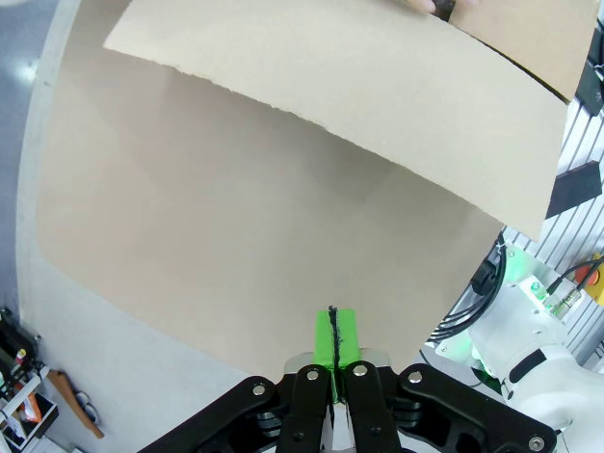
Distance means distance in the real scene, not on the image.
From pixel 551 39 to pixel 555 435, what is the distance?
0.28 metres

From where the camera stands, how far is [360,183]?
1.192 ft

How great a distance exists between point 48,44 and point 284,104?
1731 millimetres

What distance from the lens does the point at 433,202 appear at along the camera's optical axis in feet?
1.18

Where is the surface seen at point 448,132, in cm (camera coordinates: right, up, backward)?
(9.5, 6.1, -20.9)

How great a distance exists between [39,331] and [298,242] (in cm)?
228.8

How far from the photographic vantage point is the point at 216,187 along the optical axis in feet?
1.26

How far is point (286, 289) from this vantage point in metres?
0.41

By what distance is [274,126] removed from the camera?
0.35 metres

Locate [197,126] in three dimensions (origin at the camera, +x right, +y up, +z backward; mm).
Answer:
(-114, 110, -363)

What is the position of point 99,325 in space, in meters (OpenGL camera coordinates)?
(-1.091, -0.529, -1.616)

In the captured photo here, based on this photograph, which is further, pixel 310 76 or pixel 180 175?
pixel 180 175

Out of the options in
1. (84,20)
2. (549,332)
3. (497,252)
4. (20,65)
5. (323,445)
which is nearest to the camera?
(323,445)

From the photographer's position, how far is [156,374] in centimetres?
167.1

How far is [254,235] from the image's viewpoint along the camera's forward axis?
39.7cm

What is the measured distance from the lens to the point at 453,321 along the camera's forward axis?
52.0 cm

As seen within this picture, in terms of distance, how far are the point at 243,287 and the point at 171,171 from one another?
0.540 feet

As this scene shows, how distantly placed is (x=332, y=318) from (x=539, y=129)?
0.21 m

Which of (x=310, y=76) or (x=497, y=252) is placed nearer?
(x=310, y=76)

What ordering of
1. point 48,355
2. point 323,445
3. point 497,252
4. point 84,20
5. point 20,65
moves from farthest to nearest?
1. point 48,355
2. point 20,65
3. point 497,252
4. point 84,20
5. point 323,445

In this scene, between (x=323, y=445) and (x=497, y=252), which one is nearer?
(x=323, y=445)

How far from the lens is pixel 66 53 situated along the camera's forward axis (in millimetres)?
347

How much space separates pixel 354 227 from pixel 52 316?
2101mm
